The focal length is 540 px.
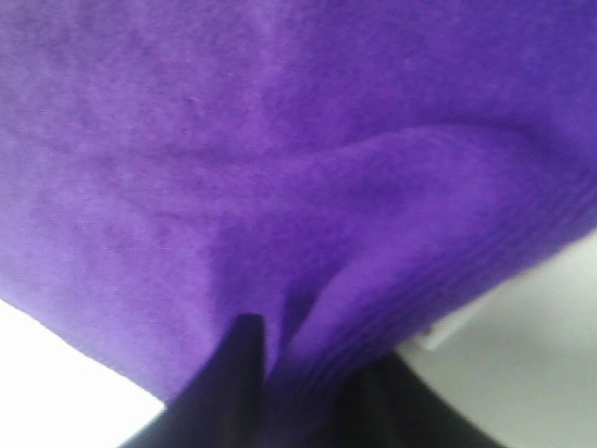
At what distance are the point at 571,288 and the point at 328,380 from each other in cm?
4.4

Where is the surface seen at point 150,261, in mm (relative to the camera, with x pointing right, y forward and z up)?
(-40, 149, -10)

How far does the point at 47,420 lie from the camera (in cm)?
20.3

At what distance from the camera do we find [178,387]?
0.482 ft

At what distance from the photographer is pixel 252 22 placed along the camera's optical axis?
0.122 meters

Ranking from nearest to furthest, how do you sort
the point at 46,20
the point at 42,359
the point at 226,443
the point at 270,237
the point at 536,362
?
the point at 226,443 < the point at 536,362 < the point at 270,237 < the point at 46,20 < the point at 42,359

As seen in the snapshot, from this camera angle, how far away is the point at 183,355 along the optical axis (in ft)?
0.473

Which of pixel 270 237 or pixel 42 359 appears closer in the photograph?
pixel 270 237

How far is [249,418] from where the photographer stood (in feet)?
0.307

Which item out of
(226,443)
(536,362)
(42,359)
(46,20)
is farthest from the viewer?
(42,359)

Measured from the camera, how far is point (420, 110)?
105mm

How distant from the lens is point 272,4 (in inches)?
4.62

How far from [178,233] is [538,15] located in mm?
95

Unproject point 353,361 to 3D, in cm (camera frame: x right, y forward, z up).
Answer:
(1.0, 9.8, -2.5)

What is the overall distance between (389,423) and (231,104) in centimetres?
8.2

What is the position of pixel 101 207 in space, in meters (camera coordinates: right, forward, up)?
(-0.057, 0.158, 0.005)

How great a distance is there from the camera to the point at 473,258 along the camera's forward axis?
0.309ft

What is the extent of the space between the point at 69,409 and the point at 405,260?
15.0 centimetres

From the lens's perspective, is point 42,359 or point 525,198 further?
point 42,359

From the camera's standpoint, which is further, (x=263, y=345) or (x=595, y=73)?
(x=263, y=345)

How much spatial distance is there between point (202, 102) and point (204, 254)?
3.8 centimetres

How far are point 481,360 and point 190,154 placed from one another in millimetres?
83

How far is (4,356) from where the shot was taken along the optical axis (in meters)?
0.208
